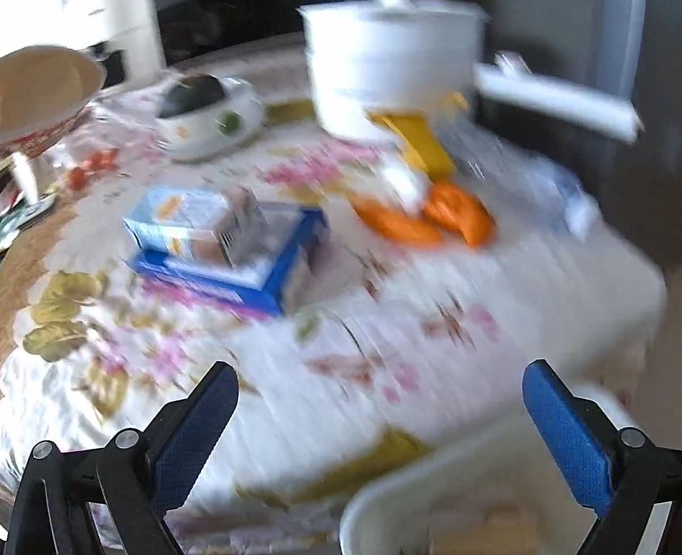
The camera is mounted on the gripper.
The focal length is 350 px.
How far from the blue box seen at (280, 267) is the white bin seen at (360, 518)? 17.3 cm
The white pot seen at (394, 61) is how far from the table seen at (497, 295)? 26.0 cm
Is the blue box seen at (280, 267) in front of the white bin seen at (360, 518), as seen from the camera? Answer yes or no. no
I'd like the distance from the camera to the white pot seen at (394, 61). 31.5 cm
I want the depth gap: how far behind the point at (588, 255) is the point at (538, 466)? 5.9 cm
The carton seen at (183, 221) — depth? 23.4 cm
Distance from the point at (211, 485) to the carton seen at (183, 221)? 17.5 cm
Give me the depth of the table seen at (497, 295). 22.9 cm
